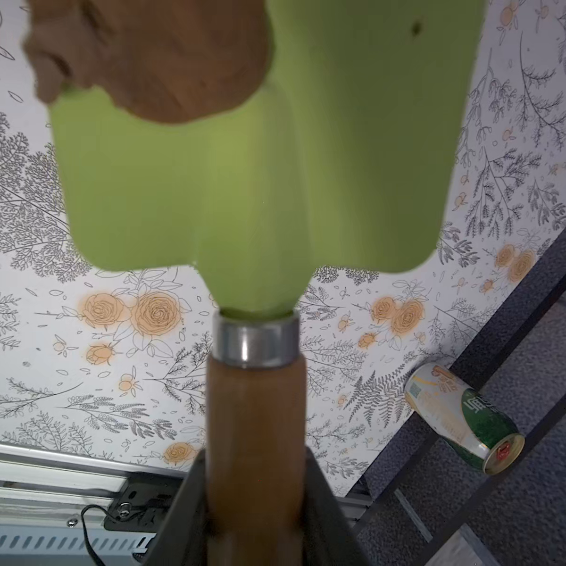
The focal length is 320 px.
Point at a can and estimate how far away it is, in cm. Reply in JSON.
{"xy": [465, 416], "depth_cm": 34.4}
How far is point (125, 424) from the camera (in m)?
0.296
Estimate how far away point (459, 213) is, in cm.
33.3
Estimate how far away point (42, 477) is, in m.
0.289
